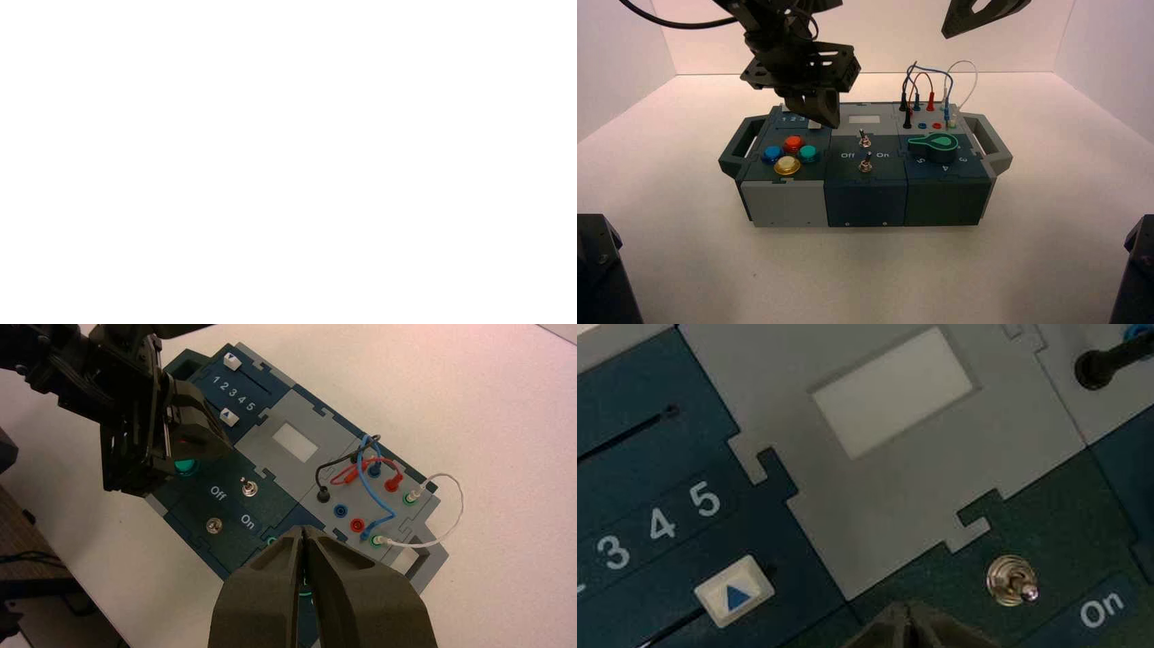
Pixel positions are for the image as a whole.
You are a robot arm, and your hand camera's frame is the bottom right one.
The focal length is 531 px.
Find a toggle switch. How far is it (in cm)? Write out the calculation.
Pixel: (1010, 582)
Endpoints: (1008, 554), (1014, 605)
Apparent span = sqrt((1014 - 1008)**2 + (605 - 554)**2) = 51 px
True span ~ 1.7 cm
Distance = focal length * true span / apparent span = 531 * 1.7 / 51 = 17.7 cm
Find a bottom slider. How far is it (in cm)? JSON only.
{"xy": [733, 597], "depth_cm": 14.3}
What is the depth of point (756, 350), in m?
0.161
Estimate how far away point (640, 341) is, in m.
0.154
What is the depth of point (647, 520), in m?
0.153
